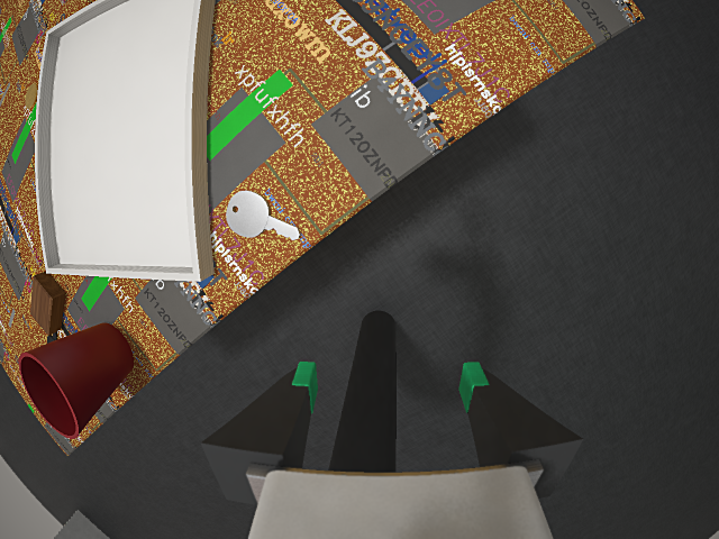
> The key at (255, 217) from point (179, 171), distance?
62 millimeters
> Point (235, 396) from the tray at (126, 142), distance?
960 millimeters
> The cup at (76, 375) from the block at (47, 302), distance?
106 millimeters
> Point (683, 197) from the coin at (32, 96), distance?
1382 millimeters
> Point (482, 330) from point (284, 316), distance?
525 millimeters
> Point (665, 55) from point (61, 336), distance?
1448 millimeters
